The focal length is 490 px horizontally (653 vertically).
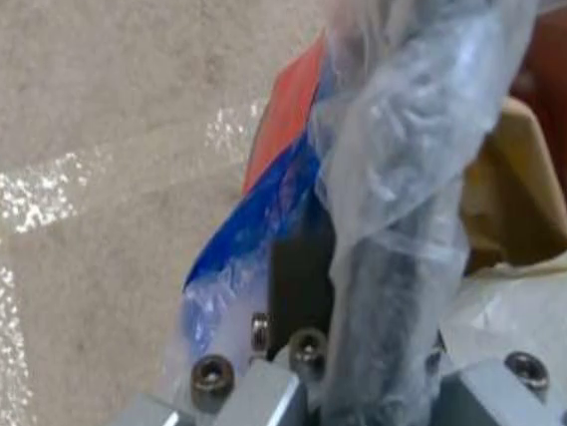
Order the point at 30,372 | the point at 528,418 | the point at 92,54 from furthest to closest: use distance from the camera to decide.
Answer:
the point at 92,54 > the point at 30,372 > the point at 528,418

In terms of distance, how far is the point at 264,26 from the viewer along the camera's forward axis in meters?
0.468

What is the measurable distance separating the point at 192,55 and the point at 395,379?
1.329 feet

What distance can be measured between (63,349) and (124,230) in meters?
0.089

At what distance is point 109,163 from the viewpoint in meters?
0.430

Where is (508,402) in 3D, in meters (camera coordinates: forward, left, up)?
(0.082, -0.038, -0.024)

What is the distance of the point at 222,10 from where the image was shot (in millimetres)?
462

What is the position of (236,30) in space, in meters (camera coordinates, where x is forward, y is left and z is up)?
(0.463, 0.044, 0.129)

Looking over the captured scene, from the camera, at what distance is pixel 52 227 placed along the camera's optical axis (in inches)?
16.39

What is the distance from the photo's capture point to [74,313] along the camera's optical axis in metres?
0.411

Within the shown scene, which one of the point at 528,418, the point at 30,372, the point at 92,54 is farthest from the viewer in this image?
the point at 92,54

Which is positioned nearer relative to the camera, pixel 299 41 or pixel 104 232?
pixel 104 232

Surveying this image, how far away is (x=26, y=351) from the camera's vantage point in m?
0.402

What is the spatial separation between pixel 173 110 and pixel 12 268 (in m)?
0.170

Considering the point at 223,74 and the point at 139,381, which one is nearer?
the point at 139,381

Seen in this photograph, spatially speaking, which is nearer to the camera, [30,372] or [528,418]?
[528,418]

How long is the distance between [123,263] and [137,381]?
0.077 m

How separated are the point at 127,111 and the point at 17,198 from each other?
0.353ft

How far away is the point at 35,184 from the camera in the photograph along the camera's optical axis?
0.418 meters

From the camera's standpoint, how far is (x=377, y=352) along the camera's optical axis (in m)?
0.084

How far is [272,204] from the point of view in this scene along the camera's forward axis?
144 mm

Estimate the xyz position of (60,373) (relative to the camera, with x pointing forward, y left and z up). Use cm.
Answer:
(40.4, 18.6, -10.1)

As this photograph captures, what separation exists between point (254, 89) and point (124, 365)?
22.0 centimetres
